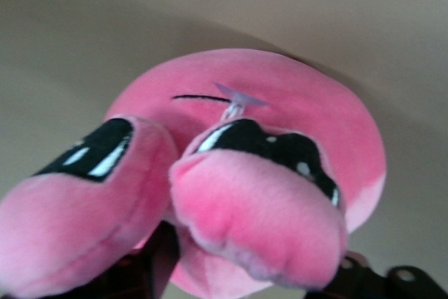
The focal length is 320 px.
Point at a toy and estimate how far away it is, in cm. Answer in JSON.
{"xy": [263, 171], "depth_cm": 11.7}
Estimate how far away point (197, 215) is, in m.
0.113
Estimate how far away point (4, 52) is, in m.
0.273
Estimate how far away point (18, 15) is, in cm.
25.5
